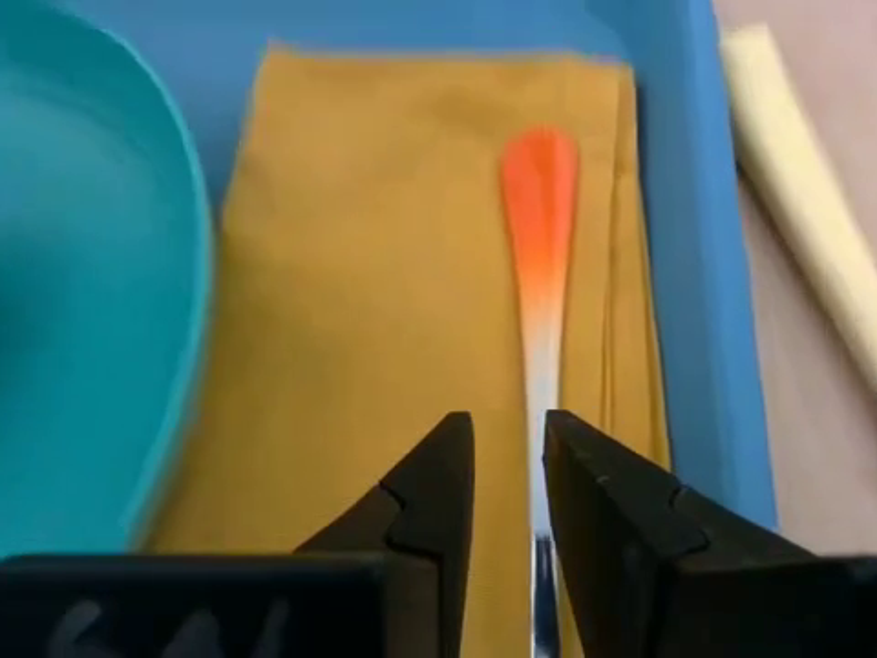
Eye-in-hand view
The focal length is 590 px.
Operator: Which way, up or down in the wrist camera picture, should the jaws move so they point straight at the orange-handled utensil located at 538,218? Reply in plain English.
Robot: Up, in the image.
Operator: Lateral offset direction of the yellow-handled knife located at 821,238 relative to the TCP: left or right? Reply in plain English.
Robot: For the yellow-handled knife located at 821,238, it's right.
Operator: The folded yellow napkin located at 391,256: does the gripper go up or down in its camera picture to point straight at it? Reply in plain English.
Robot: Shift up.
Operator: Advance the TCP 1 in along its approach direction: would it remain short of the yellow-handled knife located at 821,238?
Robot: yes
Operator: Is the metal stem located at 541,395 on the left or right of the gripper as seen in the photo? Reply in plain English.
Robot: I'd say right.
Operator: Check: the folded yellow napkin located at 391,256 lies to the left of the end effector?
Robot: yes
Operator: what sideways move puts the gripper in line with the orange-handled utensil located at 538,218 (inches)? Reply in plain English.
Robot: About 0.5 in to the right.
Operator: How far in the gripper's pointing direction does the orange-handled utensil located at 538,218 lie beyond the fingertips (inches)? Reply in plain English.
Robot: About 2.4 in, forward only.
